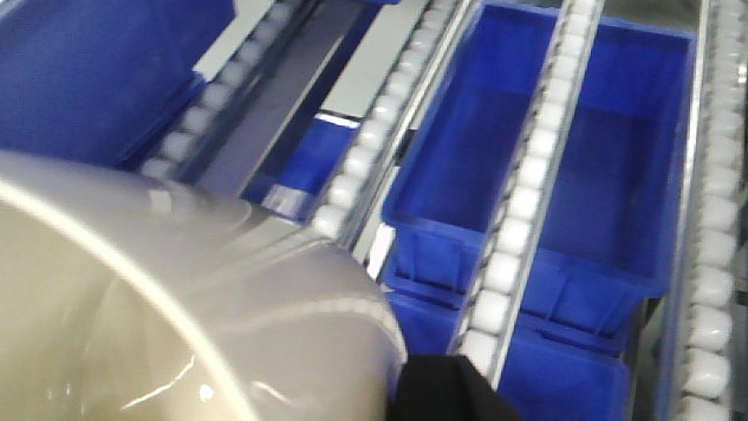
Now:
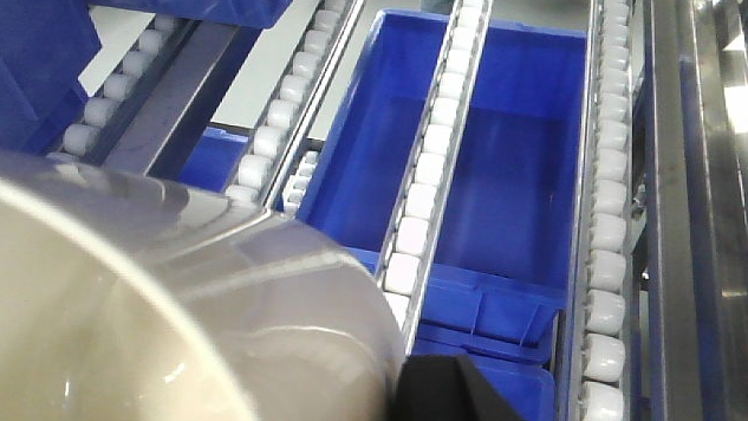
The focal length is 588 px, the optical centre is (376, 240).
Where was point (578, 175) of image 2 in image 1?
[686, 161]
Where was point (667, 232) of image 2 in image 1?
out of view
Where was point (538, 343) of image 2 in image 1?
[614, 334]
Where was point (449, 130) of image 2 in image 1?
[559, 110]
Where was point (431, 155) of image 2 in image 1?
[541, 132]
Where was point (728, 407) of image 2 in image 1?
out of view
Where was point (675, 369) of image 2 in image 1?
out of view
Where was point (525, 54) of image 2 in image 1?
[621, 52]
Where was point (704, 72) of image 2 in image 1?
out of view
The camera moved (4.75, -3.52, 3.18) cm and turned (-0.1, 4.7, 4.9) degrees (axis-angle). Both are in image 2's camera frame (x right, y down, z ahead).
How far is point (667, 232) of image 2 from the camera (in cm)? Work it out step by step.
Match in image 1: out of view, so can't triangulate
Estimated depth ≈ 47.7 cm
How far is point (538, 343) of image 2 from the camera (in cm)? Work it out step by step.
Match in image 1: (614, 334)
Lens distortion: small
With the camera's turn undone = (614, 334) rotated by (0.1, -4.7, -4.9) degrees = (566, 312)
Shift in y = 312 - 343 = -31 px
Pixels from centre = 312 - 240 = 72 px
Depth = (focal length * move down - pixels from centre * move ahead) / shift = (588 * (-3.52) - 72 * 3.18) / (-31) = (-2069.76 - 228.96) / (-31) = -2298.72 / (-31) = 74.2 cm
